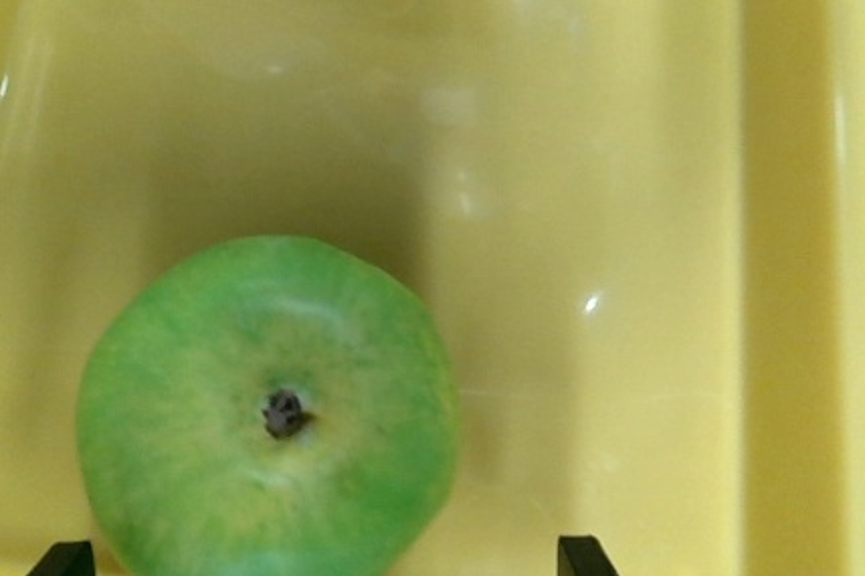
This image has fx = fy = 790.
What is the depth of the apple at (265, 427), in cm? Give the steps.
True size ≈ 7.1 cm
Edges: (77, 427), (457, 427)
Apparent size = 457 − 77 = 380 px
Depth = focal length × true size ÷ apparent size = 790 × 7.1 ÷ 380 = 14.8 cm
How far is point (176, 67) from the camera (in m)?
0.23
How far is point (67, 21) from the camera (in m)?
0.23
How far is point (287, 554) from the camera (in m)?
0.13
